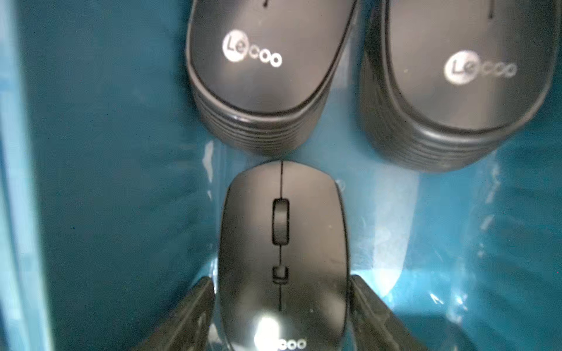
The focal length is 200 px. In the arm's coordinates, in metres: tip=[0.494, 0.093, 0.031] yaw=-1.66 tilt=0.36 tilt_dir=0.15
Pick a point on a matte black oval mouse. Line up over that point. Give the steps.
Matte black oval mouse: pixel (281, 251)
Where the gripper would land: (280, 287)
Gap right in the image ≈ 0.001 m
Gap up in the image ≈ 0.024 m
Image right, in the arm's axes = (cos(yaw), sin(yaw)) = (cos(-1.66), sin(-1.66)) = (-0.089, -0.996)
Image up, in the arm's axes = (-sin(yaw), cos(yaw)) = (0.996, -0.089)
Move = gap right × image right + gap up × image up = 0.001 × (-0.089, -0.996) + 0.024 × (0.996, -0.089) = (0.024, -0.003) m
New position = tip + move = (0.494, 0.093) + (0.024, -0.003) = (0.518, 0.090) m
Length of the move = √(0.024² + (-0.003)²) = 0.024 m
Already lined up (within 0.02 m)? 0.024 ≥ 0.02, so no
